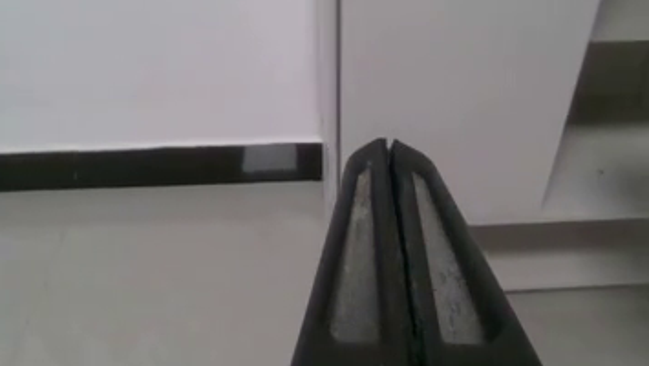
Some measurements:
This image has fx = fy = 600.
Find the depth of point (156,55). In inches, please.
25.9in
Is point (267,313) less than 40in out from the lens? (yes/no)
yes
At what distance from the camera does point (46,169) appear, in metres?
0.722m
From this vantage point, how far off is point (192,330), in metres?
0.603m
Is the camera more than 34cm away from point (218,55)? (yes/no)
yes
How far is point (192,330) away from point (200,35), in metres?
0.310m
